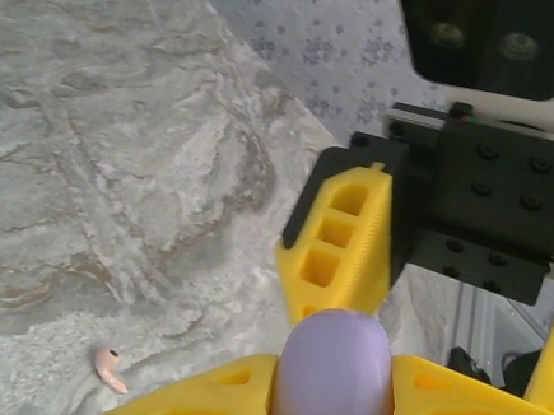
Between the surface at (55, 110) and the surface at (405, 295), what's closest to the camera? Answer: Between the surface at (55, 110) and the surface at (405, 295), the lens is nearest to the surface at (55, 110).
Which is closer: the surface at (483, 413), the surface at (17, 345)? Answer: The surface at (483, 413) and the surface at (17, 345) differ in depth, and the closer of them is the surface at (483, 413).
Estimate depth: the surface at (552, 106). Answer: The range from the camera to the surface at (552, 106) is 147 mm.
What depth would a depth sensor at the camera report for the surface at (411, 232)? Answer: The z-distance from the camera to the surface at (411, 232) is 189 mm.
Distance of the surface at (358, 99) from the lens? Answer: Along the camera's viewing axis, the surface at (358, 99) is 723 mm out.
